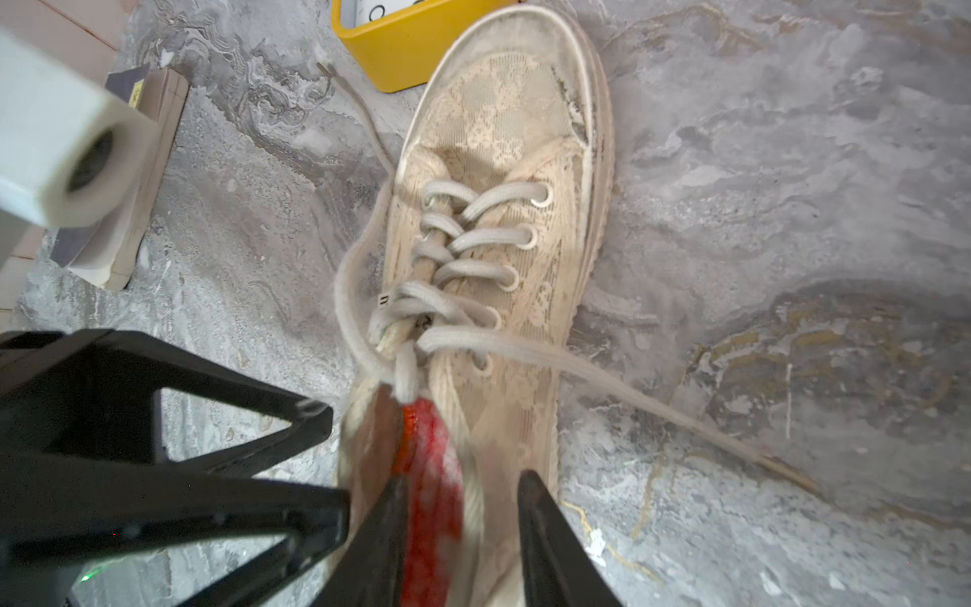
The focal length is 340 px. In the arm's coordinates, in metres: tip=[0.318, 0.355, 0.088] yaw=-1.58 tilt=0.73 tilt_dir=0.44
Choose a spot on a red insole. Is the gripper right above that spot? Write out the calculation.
Red insole: at (428, 473)
Where the gripper would land: (468, 492)
Offset right in the image ≈ -0.013 m
Offset up in the image ≈ 0.003 m
Image right, in the arm's axes = (cos(yaw), sin(yaw)) = (cos(-1.58), sin(-1.58)) = (-0.009, -1.000)
Image up, in the arm's axes = (-sin(yaw), cos(yaw)) = (1.000, -0.009)
Move = offset right × image right + offset up × image up = -0.013 × (-0.009, -1.000) + 0.003 × (1.000, -0.009) = (0.003, 0.013) m
New position = tip + move = (0.318, 0.355) + (0.003, 0.013) = (0.321, 0.368) m
Distance to move = √(0.003² + 0.013²) = 0.013 m
Lined up (within 0.02 m)? 0.013 < 0.02, so yes
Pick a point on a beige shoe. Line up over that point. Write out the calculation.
Beige shoe: at (499, 236)
Where the gripper would land: (468, 492)
Offset right in the image ≈ 0.004 m
Offset up in the image ≈ 0.078 m
Image right, in the arm's axes = (cos(yaw), sin(yaw)) = (cos(-1.58), sin(-1.58)) = (-0.009, -1.000)
Image up, in the arm's axes = (-sin(yaw), cos(yaw)) = (1.000, -0.009)
Move = offset right × image right + offset up × image up = 0.004 × (-0.009, -1.000) + 0.078 × (1.000, -0.009) = (0.078, -0.005) m
New position = tip + move = (0.318, 0.355) + (0.078, -0.005) = (0.396, 0.350) m
Distance to move = √(0.078² + (-0.005)²) = 0.078 m
Lined up before moving (within 0.02 m)? 0.078 ≥ 0.02, so no
